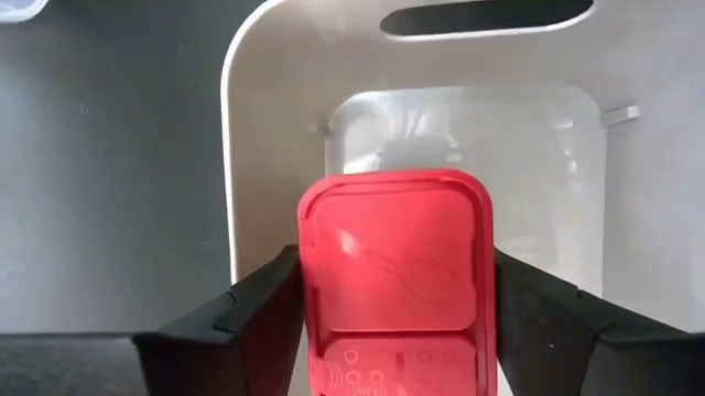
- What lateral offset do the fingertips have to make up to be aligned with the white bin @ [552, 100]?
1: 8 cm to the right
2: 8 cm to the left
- 1: 8 cm to the right
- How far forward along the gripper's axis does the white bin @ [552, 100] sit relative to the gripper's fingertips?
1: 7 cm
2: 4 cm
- 1: 7 cm
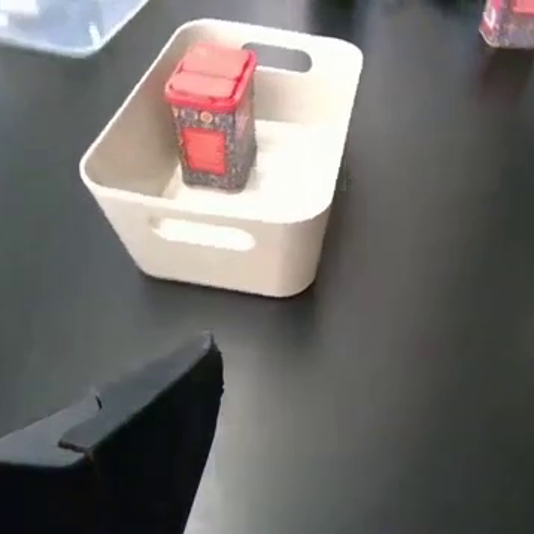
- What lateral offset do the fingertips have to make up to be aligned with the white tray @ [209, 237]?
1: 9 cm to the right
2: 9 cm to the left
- 2: 9 cm to the left
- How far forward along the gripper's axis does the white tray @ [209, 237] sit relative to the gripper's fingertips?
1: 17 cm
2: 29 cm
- 1: 17 cm
